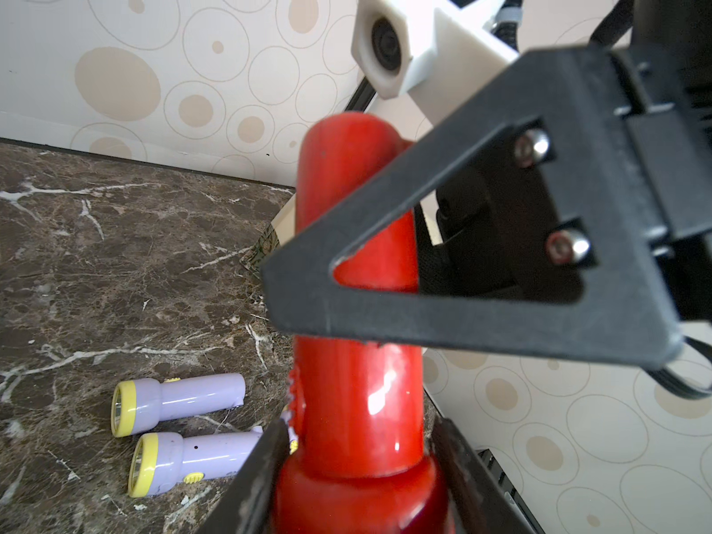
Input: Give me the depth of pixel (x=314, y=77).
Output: Approximately 62.3 centimeters
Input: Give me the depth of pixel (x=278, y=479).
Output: Approximately 7.4 centimeters
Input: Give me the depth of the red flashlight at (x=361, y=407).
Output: Approximately 7.1 centimeters
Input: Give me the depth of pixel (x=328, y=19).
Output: Approximately 55.2 centimeters
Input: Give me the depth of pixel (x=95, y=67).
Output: Approximately 42.7 centimeters
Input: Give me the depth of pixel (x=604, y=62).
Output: Approximately 6.4 centimeters
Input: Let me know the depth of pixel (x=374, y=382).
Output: Approximately 7.2 centimeters
